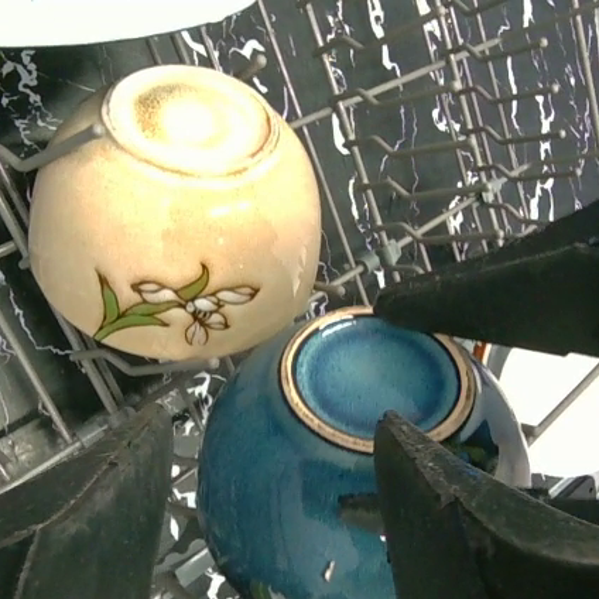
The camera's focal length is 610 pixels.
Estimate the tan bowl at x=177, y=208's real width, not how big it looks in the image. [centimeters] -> Probably around 9.8 centimeters.
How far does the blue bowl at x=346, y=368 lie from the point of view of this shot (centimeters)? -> The depth is 19.2 centimeters.
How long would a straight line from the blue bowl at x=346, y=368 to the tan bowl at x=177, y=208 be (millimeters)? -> I'd say 72 millimeters.
